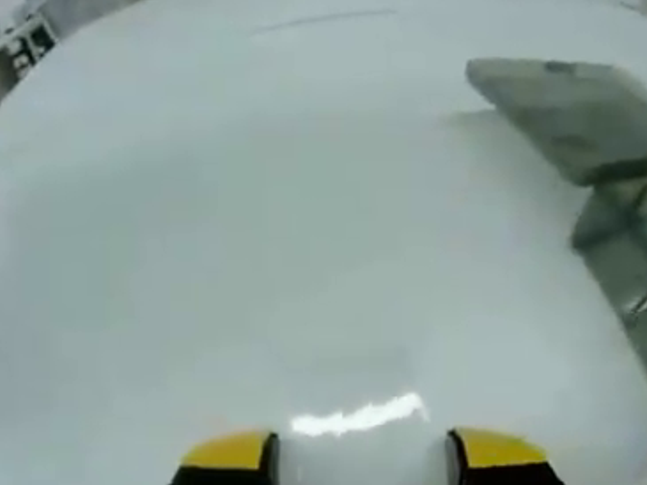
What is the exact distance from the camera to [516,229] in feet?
0.567

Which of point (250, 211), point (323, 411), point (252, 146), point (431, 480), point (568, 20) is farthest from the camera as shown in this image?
point (568, 20)

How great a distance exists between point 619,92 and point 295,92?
0.255 meters

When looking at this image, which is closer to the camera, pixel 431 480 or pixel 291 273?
pixel 431 480

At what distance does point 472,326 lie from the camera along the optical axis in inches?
5.66

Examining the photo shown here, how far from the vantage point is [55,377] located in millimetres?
146

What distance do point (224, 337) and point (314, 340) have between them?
0.129 ft

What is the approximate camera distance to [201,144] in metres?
0.247

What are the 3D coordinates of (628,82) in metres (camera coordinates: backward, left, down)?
(-0.214, -0.246, -0.141)

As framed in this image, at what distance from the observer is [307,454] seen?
120mm

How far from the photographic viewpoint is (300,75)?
0.297 m

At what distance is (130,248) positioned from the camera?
19.3 centimetres

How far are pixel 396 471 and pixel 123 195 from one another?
0.224 m

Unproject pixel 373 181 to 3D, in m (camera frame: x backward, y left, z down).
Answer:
(-0.203, -0.027, -0.034)

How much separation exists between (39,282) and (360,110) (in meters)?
0.242

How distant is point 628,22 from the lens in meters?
0.509

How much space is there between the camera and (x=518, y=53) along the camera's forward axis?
316 millimetres

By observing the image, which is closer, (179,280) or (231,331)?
(231,331)

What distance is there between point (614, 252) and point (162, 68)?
1.446 ft

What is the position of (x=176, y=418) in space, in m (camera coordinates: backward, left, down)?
(-0.132, 0.061, 0.069)

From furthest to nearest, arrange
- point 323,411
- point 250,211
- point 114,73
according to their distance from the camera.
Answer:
point 114,73 > point 250,211 > point 323,411

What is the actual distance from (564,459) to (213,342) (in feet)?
0.495

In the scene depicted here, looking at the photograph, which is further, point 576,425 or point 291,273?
point 291,273
